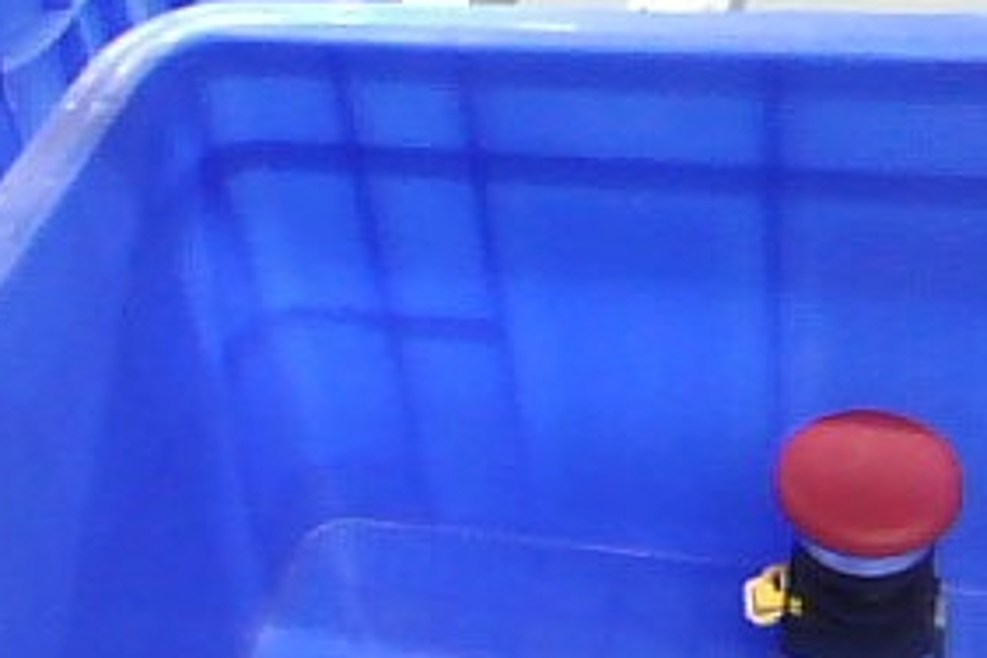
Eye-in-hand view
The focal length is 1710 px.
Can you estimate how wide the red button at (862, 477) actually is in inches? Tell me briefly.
About 1.4 in.
